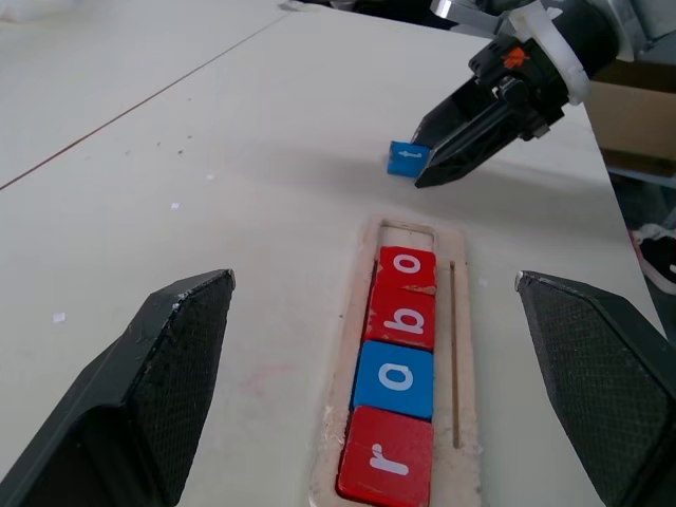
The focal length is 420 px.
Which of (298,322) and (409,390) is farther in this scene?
(298,322)

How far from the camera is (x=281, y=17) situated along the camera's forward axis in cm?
55.6

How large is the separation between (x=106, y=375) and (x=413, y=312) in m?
0.156

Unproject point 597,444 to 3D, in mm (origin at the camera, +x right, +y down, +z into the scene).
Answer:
(46, 33, 73)

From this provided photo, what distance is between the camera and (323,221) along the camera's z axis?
258mm

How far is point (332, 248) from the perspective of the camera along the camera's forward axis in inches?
9.53

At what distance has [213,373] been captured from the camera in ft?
0.285

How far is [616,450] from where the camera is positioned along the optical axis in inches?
2.66

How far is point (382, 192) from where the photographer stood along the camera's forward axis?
28.4 cm

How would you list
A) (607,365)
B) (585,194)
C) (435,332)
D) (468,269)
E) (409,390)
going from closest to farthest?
(607,365)
(409,390)
(435,332)
(468,269)
(585,194)

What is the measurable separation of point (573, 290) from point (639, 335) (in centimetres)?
1.2

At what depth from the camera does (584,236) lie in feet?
0.882

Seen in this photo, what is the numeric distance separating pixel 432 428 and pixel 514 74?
0.641ft

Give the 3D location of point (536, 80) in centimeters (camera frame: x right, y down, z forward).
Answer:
(10.9, -9.7, 22.8)

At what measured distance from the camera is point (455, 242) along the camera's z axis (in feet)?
0.806

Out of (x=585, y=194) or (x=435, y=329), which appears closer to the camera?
(x=435, y=329)

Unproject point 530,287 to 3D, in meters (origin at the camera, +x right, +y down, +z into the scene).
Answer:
(0.041, 0.007, 0.088)

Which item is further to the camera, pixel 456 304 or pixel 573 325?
pixel 456 304

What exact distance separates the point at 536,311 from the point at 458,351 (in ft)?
0.364

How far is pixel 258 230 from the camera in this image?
0.802ft

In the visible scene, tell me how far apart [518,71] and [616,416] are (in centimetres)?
21.5

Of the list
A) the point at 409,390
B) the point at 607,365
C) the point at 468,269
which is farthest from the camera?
the point at 468,269

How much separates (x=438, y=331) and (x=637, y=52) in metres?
0.193
